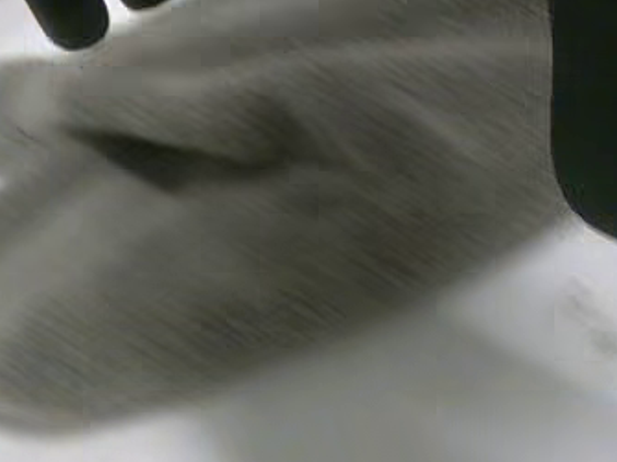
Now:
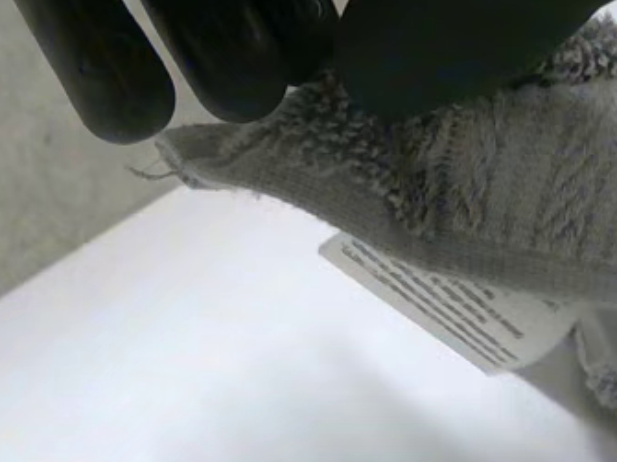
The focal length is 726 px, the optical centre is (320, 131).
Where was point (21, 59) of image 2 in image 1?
out of view
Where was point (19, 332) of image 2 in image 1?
out of view
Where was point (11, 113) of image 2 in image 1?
out of view
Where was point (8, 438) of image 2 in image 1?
out of view
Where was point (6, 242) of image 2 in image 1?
out of view
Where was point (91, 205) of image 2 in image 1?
out of view
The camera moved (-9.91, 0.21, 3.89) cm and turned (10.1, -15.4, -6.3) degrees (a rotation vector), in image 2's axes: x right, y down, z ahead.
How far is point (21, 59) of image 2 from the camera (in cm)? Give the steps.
Same point in image 1: out of view, so can't triangulate
Depth ≈ 62.4 cm
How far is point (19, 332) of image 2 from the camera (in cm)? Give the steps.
Same point in image 1: out of view, so can't triangulate
Depth ≈ 55.0 cm
